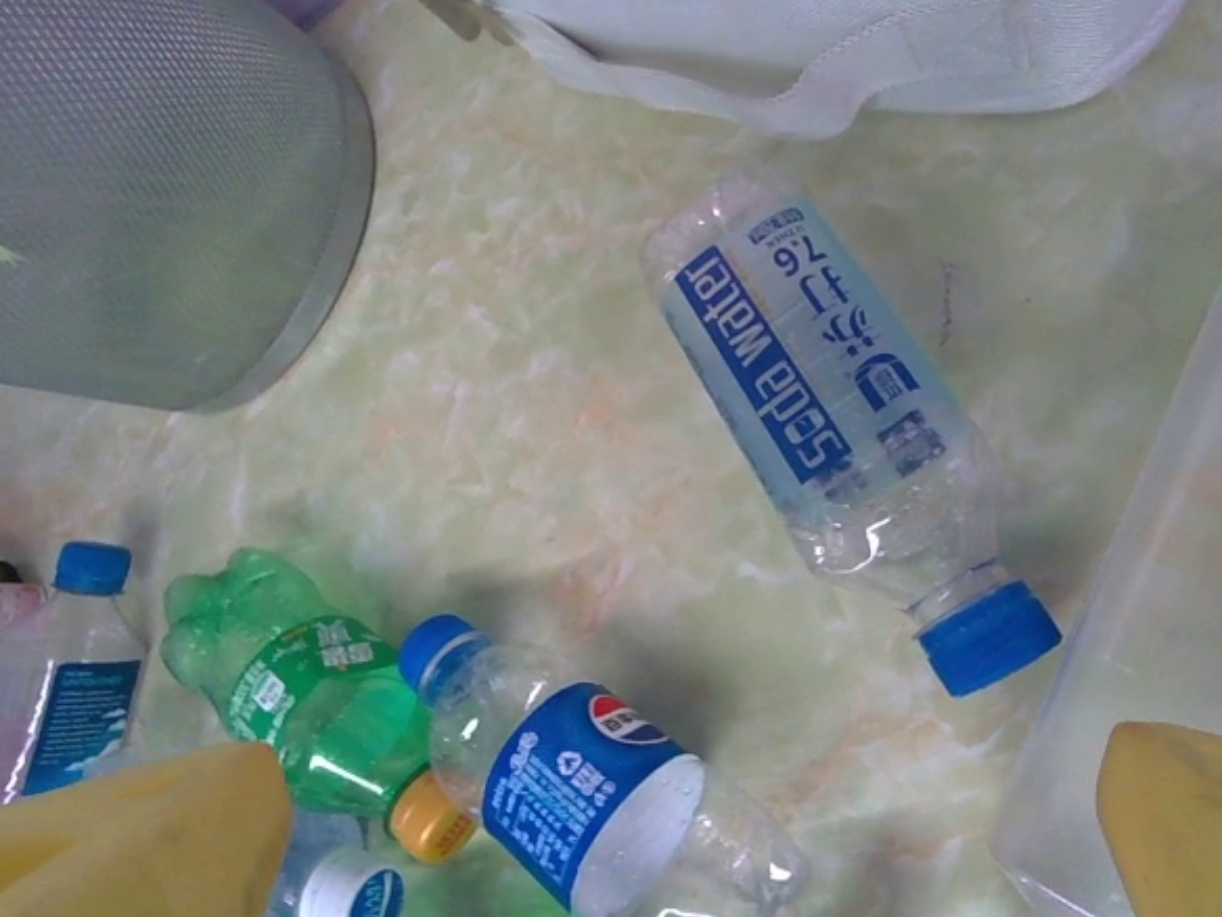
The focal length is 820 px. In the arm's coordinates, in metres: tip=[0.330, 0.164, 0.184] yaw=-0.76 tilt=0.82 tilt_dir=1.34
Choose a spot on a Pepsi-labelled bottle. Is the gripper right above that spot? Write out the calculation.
Pepsi-labelled bottle: pixel (597, 779)
Where the gripper would land: (967, 698)
Offset right in the picture ≈ -0.092 m
Offset up in the picture ≈ -0.019 m
Picture right, in the arm's axes = (cos(yaw), sin(yaw)) = (cos(-0.76), sin(-0.76)) = (0.725, -0.689)
Picture up, in the arm's axes = (-sin(yaw), cos(yaw)) = (0.689, 0.725)
Move = offset right × picture right + offset up × picture up = -0.092 × (0.725, -0.689) + (-0.019) × (0.689, 0.725) = (-0.080, 0.050) m
Target = tip + move = (0.330, 0.164) + (-0.080, 0.050) = (0.250, 0.214) m
Distance to move = √((-0.080)² + 0.050²) = 0.094 m
Lined up (within 0.02 m)? 0.094 ≥ 0.02, so no
